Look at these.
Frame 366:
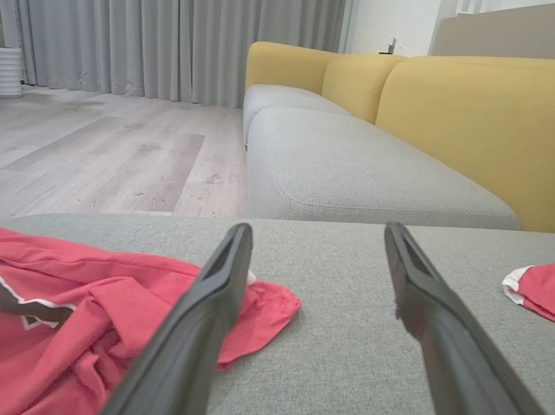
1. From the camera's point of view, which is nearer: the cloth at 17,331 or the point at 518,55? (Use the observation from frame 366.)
the cloth at 17,331
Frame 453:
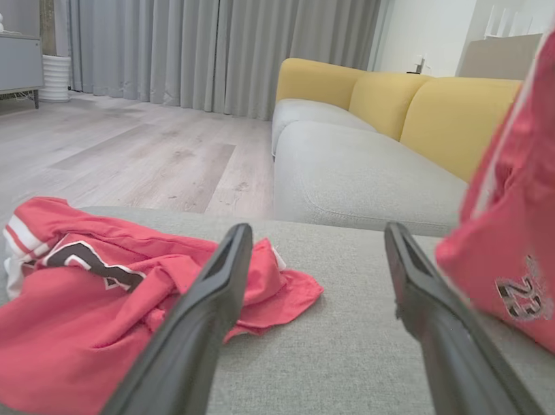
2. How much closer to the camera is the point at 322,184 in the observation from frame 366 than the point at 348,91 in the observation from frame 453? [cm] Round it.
207 cm
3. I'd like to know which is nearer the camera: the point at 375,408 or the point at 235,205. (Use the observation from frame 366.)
the point at 375,408
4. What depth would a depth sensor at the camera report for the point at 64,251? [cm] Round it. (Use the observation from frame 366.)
approximately 23 cm
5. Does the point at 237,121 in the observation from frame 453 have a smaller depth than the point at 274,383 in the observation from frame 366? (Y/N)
N
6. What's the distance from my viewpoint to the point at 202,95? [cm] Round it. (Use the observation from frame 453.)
approximately 362 cm
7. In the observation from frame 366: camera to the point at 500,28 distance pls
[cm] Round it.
approximately 121 cm
